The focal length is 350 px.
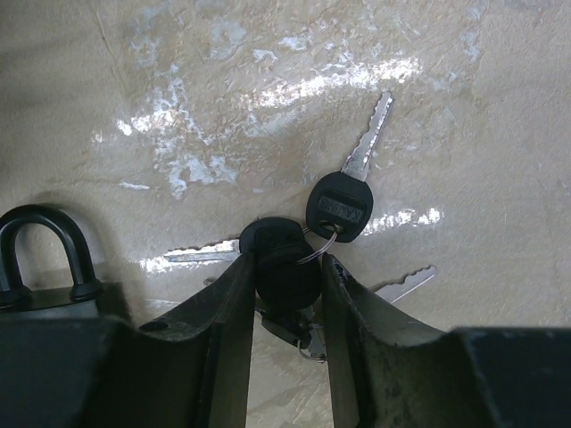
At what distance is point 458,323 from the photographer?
163mm

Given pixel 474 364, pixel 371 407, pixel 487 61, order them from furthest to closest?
pixel 487 61, pixel 371 407, pixel 474 364

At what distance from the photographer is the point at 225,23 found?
135 mm

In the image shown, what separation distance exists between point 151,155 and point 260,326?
3.61 inches

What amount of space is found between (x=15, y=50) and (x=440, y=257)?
0.645ft

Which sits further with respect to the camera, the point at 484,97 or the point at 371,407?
the point at 484,97

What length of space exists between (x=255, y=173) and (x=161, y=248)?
0.055 meters

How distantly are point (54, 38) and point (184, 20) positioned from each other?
5.3 centimetres

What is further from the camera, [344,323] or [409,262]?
[409,262]

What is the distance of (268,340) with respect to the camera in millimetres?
168

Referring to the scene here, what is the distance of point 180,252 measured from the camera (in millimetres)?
158

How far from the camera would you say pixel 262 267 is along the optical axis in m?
0.145

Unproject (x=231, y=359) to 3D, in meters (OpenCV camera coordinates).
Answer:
(-0.014, 0.033, 0.082)

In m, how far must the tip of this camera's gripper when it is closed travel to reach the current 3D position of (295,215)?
0.020

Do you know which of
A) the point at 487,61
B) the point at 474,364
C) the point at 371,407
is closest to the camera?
the point at 474,364

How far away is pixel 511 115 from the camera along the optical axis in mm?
140

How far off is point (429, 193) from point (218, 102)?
0.096 metres

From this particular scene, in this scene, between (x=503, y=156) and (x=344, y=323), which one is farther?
(x=503, y=156)

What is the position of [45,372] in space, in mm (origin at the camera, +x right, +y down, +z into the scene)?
(-22, 14, 31)

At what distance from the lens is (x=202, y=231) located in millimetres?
156

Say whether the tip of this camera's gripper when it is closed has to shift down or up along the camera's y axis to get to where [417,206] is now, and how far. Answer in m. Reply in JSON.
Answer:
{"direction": "up", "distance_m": 0.023}

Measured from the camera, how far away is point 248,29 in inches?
5.33

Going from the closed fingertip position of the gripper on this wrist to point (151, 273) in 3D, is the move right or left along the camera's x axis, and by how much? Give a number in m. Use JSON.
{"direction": "left", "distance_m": 0.064}

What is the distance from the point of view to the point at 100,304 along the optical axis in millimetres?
146

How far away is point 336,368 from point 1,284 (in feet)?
0.481

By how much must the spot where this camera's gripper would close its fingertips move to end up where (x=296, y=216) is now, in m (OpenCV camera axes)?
(0.003, -0.019, 0.003)

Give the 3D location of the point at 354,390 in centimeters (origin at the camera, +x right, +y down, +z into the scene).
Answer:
(1.2, 3.3, 6.8)
